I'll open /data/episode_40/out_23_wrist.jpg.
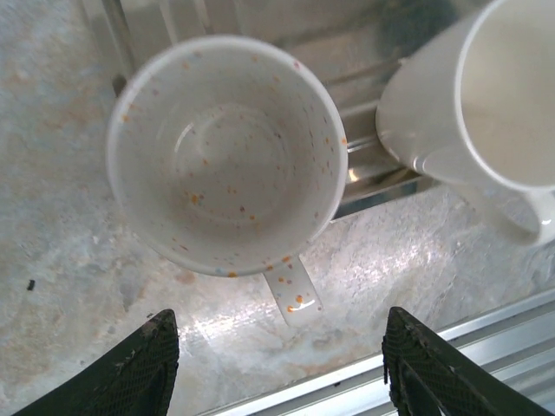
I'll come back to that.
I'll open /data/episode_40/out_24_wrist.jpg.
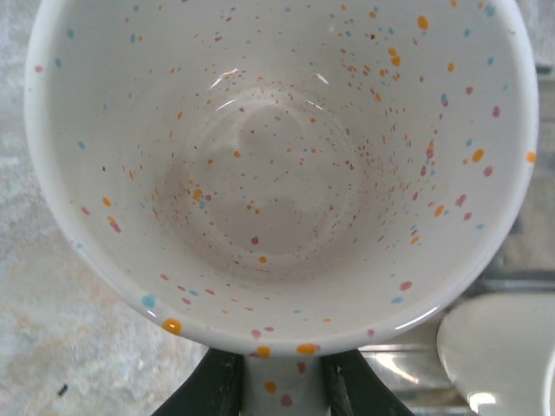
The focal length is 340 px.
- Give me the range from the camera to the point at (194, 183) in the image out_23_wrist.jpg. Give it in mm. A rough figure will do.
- 215 millimeters
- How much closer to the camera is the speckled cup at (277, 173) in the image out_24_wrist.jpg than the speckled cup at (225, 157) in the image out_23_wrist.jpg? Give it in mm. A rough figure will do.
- 74 millimeters
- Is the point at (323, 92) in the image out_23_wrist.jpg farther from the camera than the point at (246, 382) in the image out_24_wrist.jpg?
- yes
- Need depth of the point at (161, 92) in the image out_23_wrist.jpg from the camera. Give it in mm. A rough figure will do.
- 140 millimeters
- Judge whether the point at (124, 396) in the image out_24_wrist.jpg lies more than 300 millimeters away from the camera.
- no
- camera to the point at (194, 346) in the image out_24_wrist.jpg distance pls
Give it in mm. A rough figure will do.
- 218 millimeters
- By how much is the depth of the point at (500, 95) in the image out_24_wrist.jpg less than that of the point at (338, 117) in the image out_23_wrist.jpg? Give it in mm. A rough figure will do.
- 65 millimeters
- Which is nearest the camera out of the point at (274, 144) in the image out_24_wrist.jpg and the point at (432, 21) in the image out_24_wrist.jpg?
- the point at (432, 21) in the image out_24_wrist.jpg
